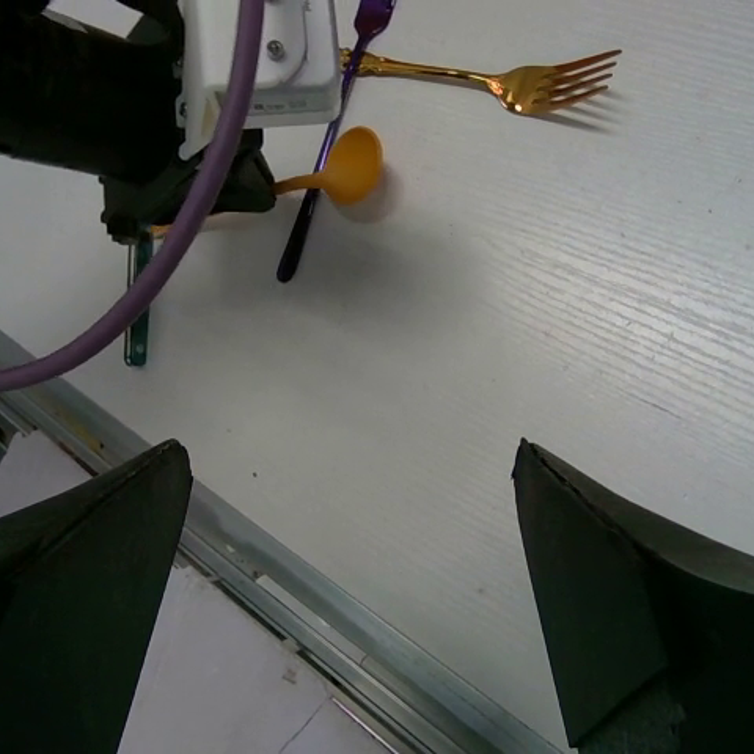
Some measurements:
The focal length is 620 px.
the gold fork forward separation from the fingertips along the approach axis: 0.240 m.
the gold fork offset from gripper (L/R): Right 0.083 m.
